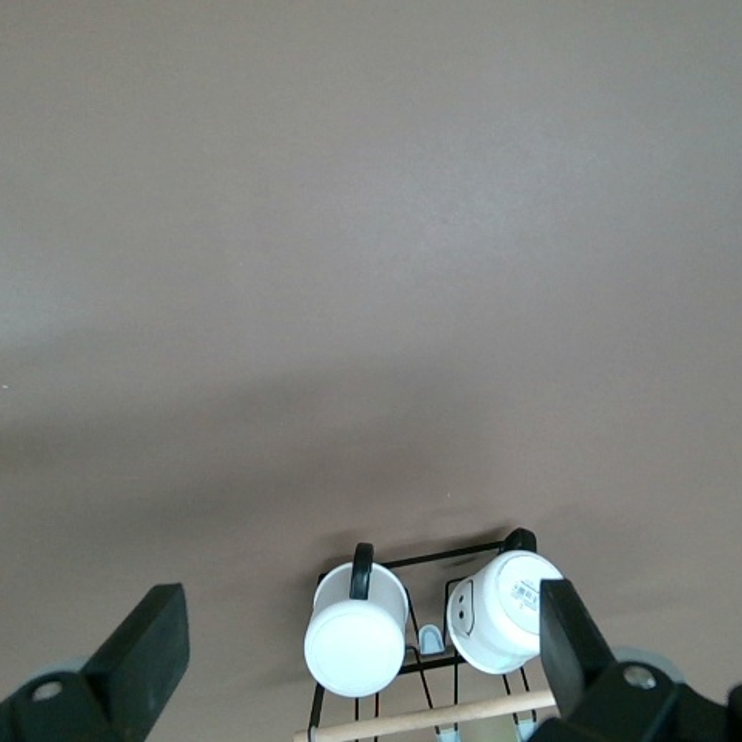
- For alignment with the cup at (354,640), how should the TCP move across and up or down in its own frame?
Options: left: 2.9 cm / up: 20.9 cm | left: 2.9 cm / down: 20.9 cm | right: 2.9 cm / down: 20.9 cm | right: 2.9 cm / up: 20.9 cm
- left: 2.9 cm / down: 20.9 cm
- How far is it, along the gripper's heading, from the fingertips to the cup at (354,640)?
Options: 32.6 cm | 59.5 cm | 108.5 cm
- 32.6 cm
